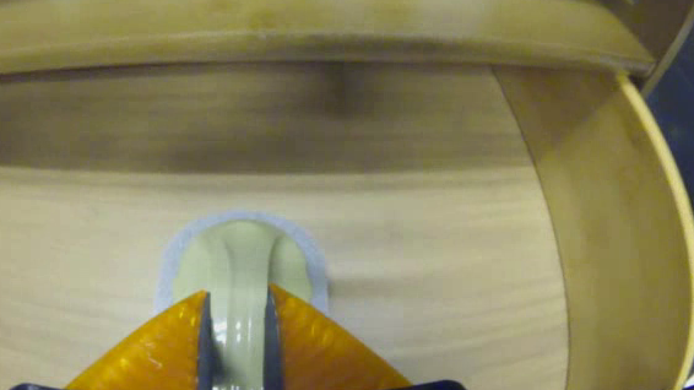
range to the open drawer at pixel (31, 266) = 6.9 inches
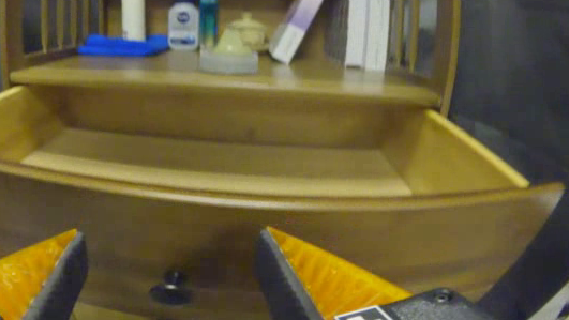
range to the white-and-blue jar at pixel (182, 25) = 23.4 inches
